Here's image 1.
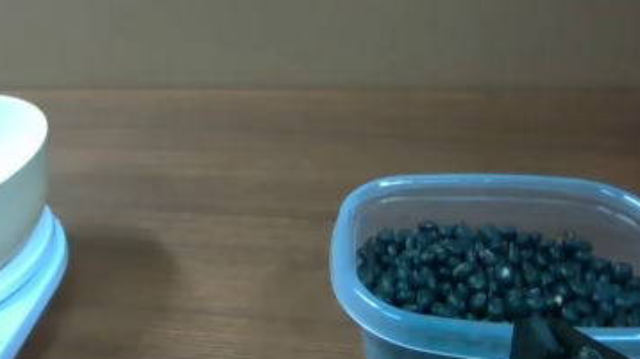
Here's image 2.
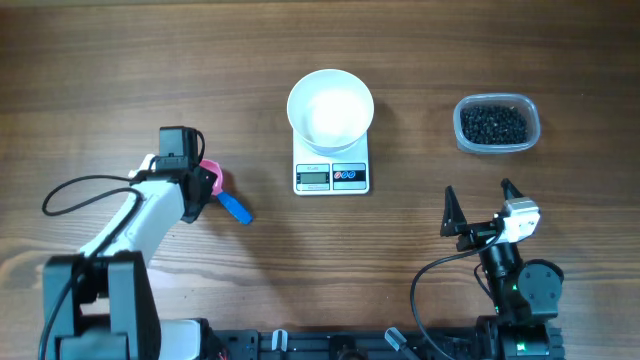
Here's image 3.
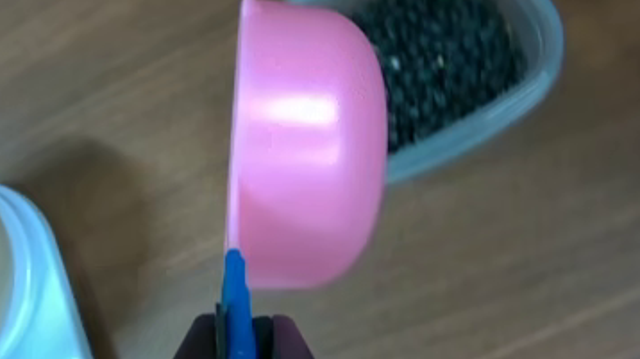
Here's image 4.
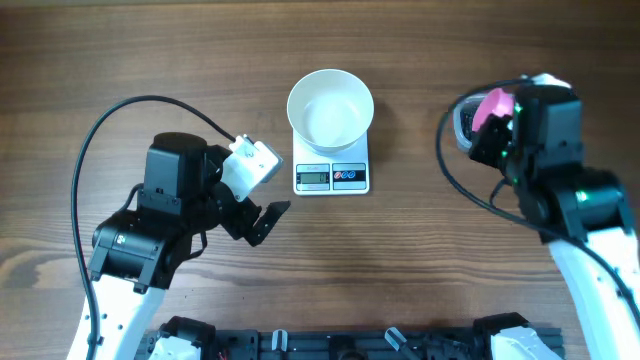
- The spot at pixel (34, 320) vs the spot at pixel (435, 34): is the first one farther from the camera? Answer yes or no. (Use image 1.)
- No
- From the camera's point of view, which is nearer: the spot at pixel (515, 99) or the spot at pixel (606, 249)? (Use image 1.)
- The spot at pixel (606, 249)
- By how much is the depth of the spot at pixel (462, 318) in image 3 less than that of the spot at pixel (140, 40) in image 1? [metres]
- 0.25 meters
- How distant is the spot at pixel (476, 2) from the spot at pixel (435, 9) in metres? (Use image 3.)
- 0.02 meters
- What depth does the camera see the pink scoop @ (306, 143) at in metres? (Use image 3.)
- 0.11 meters
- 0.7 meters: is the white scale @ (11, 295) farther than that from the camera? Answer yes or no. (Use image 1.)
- No
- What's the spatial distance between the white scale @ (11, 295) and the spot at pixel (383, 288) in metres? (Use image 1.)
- 0.21 meters
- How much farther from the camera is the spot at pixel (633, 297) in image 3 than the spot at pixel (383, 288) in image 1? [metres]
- 0.05 meters
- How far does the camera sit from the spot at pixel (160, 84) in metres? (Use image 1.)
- 0.62 meters
